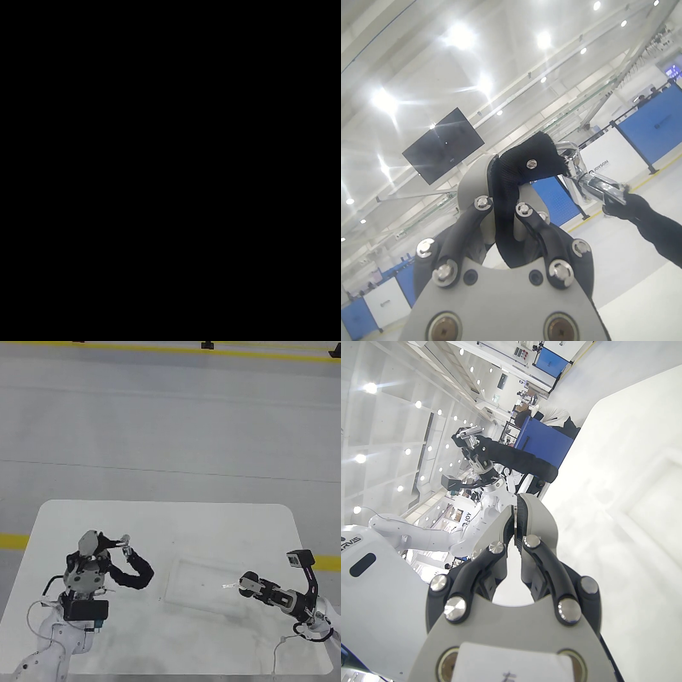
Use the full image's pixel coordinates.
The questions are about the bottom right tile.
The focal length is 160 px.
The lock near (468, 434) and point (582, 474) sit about 413 mm from each other.
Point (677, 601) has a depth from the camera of 203 mm.
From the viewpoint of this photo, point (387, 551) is 396 mm away.
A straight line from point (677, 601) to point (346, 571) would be 588 mm long.
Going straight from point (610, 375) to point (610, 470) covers 2473 mm.
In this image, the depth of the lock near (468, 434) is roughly 355 mm.
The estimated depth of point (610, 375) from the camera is 1907 mm.
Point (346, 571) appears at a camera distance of 303 mm.
